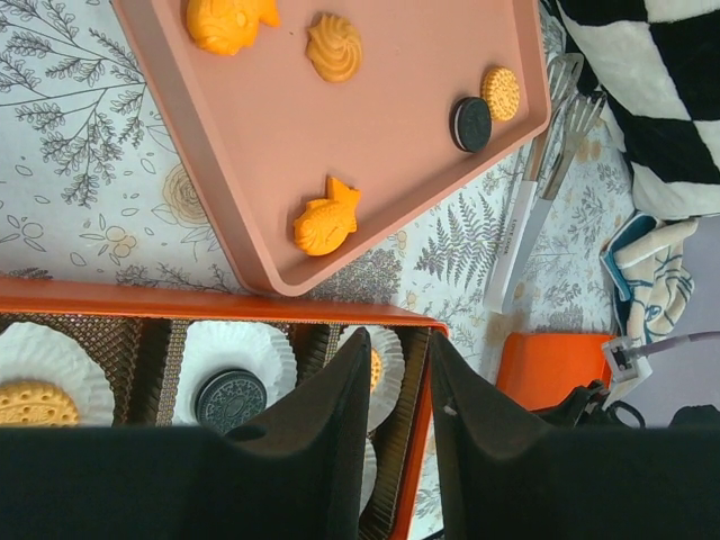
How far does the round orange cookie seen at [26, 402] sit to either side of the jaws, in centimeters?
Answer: Left by 18.7 cm.
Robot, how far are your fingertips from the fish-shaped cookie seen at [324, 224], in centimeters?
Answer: 18.6 cm.
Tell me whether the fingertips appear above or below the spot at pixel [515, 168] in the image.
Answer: Below.
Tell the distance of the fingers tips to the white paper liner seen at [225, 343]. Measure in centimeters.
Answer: 20.5 cm.
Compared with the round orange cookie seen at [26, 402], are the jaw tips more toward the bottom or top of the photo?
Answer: Top.
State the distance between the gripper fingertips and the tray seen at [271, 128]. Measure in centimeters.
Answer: 20.5 cm.
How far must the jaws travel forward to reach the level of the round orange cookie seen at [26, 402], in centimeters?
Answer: 2.2 cm.
